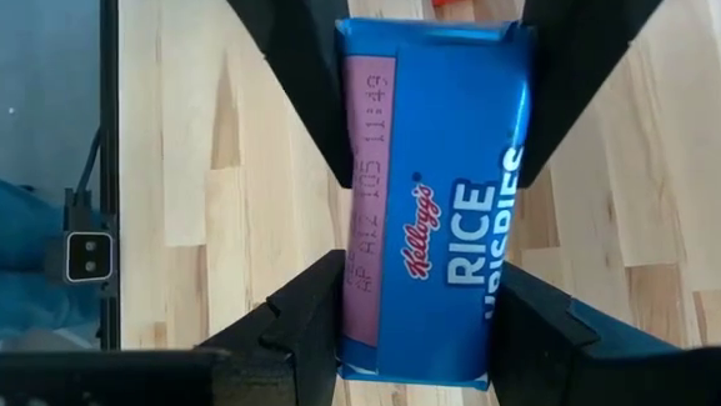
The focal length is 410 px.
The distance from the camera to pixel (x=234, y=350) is 0.059 m.
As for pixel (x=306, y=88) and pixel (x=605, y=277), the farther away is pixel (x=605, y=277).
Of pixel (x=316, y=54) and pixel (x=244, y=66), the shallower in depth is pixel (x=316, y=54).
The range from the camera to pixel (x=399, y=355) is 0.082 m.
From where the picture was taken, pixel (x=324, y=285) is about 0.083 m away.
